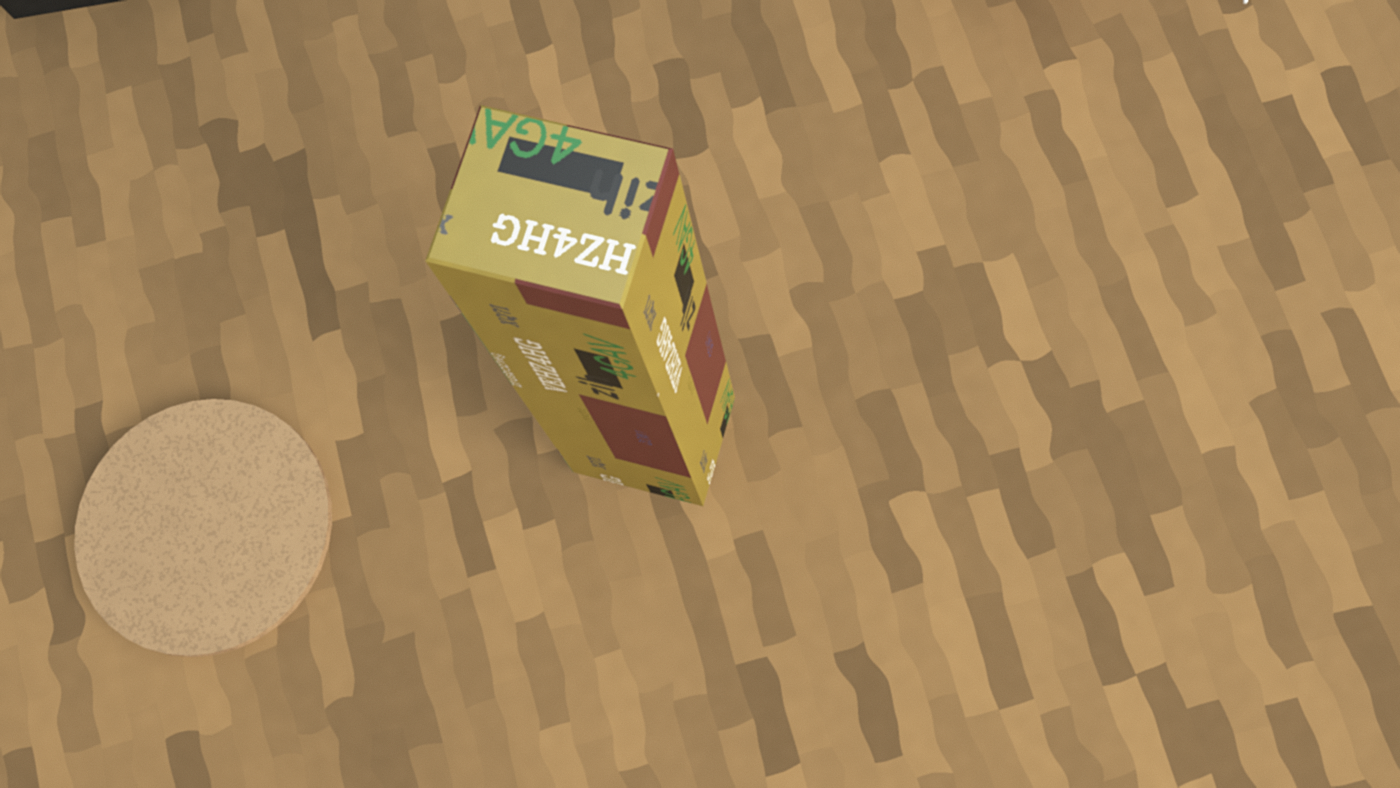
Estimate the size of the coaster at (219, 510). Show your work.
Physical size ≈ 8.7 cm
Edges: (107, 623), (297, 433)
Size in pixels = √((297 - 107)² + (623 - 433)²) = 269 px
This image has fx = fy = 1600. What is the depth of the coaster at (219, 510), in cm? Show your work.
Depth = focal length · physical size / size in pixels = 1600 · 8.7 / 269 = 51.7 cm
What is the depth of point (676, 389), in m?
0.43
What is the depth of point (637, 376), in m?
0.39
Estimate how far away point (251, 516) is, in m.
0.53
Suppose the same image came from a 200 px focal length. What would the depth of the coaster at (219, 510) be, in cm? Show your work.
Depth = focal length · physical size / size in pixels = 200 · 8.7 / 269 = 6.5 cm
